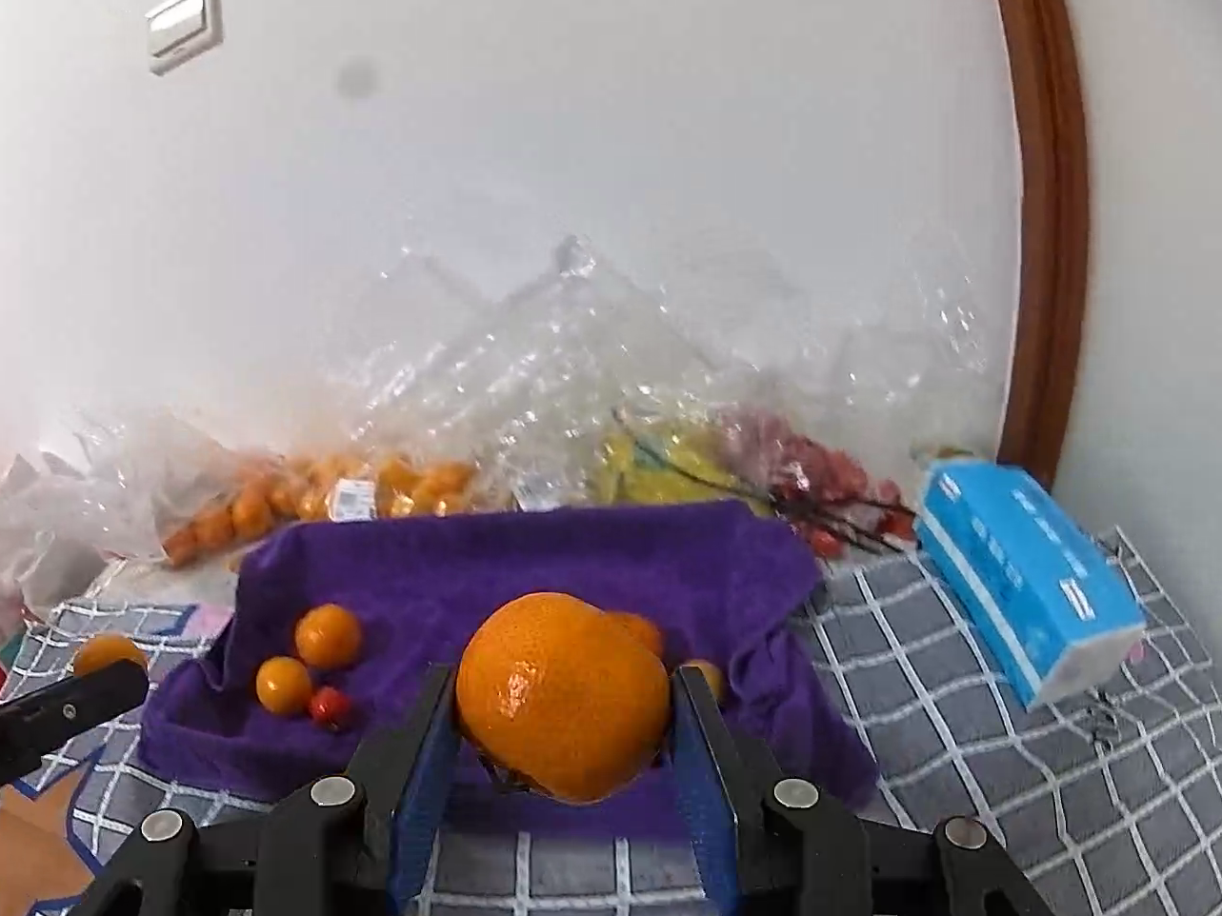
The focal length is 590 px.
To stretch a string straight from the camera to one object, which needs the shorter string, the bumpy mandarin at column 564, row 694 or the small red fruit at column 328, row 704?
The bumpy mandarin.
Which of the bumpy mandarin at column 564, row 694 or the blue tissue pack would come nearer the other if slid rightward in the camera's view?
The bumpy mandarin.
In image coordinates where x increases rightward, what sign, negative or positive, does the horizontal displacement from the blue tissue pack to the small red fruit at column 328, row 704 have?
Negative.
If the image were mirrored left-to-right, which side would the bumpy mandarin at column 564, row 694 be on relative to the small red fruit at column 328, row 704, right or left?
Left.
